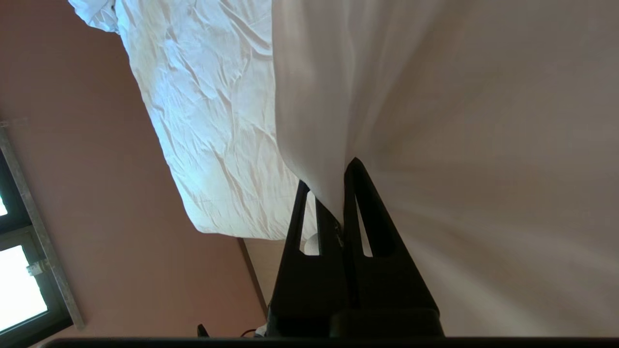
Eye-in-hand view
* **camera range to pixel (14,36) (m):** 1.72
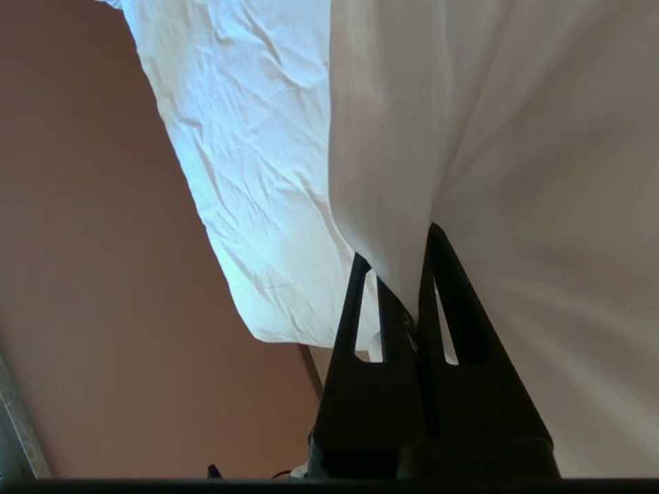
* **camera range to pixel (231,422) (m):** 1.91
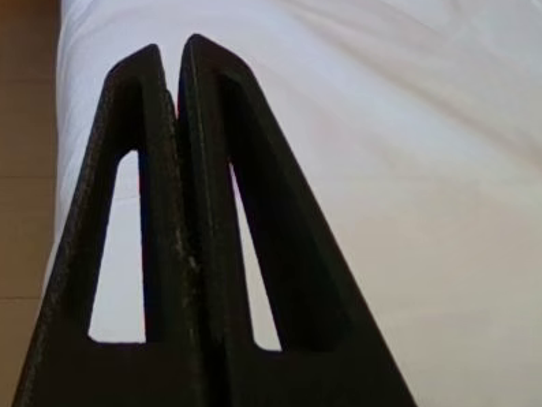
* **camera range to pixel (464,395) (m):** 0.44
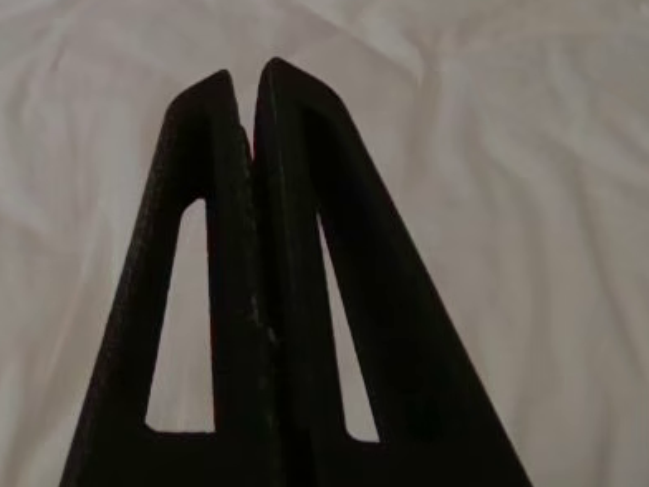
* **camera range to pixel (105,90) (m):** 0.53
